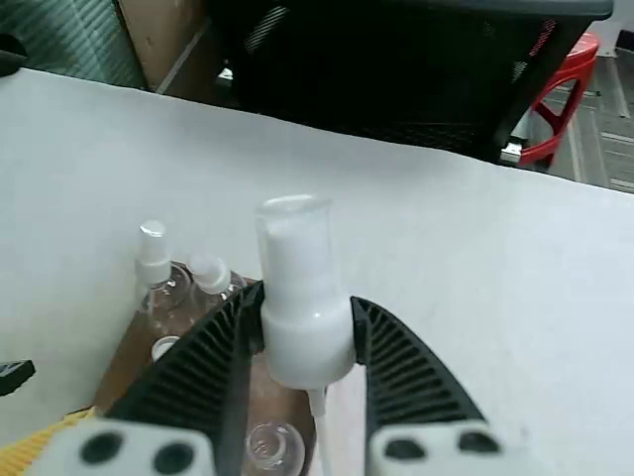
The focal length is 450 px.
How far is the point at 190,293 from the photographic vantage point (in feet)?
1.07

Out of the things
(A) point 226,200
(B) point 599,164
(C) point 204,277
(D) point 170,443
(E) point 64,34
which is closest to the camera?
(D) point 170,443

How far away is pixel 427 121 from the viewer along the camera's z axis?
0.63 metres

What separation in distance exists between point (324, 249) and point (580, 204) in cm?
51.6

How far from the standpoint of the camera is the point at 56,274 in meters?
0.44

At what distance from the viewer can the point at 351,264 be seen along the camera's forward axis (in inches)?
18.34

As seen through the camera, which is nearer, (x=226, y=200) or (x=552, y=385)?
(x=552, y=385)

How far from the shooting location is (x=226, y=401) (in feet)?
0.29

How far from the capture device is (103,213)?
1.595 feet

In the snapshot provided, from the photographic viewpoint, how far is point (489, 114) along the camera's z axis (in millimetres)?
586

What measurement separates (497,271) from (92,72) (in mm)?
1062

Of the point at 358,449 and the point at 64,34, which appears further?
the point at 64,34

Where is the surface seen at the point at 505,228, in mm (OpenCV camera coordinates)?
(206, -11, 506)

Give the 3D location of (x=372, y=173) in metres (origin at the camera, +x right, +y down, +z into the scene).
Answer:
(0.061, -0.080, 0.544)

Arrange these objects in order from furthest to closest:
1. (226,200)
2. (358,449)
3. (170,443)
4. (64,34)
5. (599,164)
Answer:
(599,164)
(64,34)
(226,200)
(358,449)
(170,443)

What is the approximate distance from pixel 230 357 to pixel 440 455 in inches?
1.95

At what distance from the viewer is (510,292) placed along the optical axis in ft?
1.50

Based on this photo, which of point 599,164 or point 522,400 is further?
point 599,164

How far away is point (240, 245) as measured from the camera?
0.47 meters

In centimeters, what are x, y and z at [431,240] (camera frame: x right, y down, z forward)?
(11.9, 0.2, 49.0)

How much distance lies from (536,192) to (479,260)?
0.440 feet

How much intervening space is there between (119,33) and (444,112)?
3.057 feet

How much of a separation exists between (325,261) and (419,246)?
379 mm
